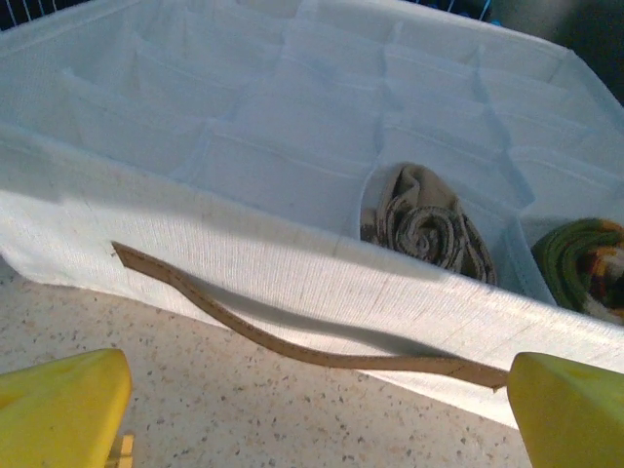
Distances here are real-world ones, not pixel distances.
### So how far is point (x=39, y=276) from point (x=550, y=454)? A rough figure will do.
That's roughly 229 mm.

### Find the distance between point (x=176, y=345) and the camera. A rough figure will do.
It's 193 mm away.

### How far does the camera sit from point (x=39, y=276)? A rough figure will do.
It's 199 mm away.

